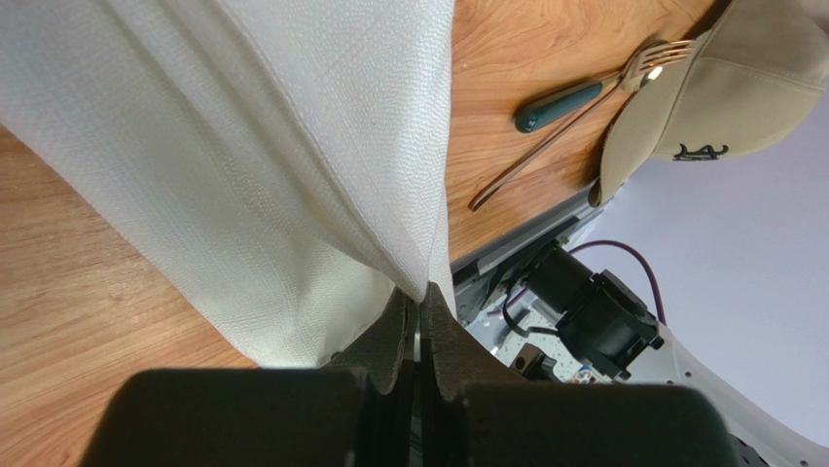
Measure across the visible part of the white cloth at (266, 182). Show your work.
Physical size ≈ 10.0 cm
Opposite edges: (70, 182), (443, 182)
Size in pixels = 443 - 70 = 373 px
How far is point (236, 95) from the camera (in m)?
0.093
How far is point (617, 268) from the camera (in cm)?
73.1
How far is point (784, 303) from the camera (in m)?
0.608
